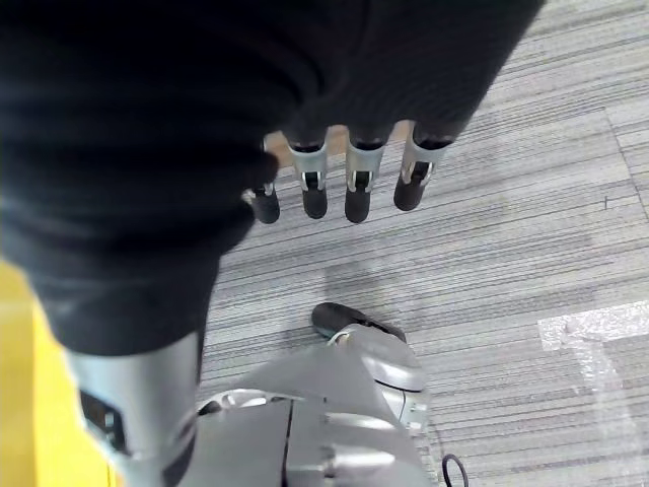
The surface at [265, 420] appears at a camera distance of 4.7 in.
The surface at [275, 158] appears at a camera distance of 2.8 in.
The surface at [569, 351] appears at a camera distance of 18.9 in.
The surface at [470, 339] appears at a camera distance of 20.1 in.
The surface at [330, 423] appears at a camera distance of 4.7 in.
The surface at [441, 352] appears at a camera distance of 20.4 in.
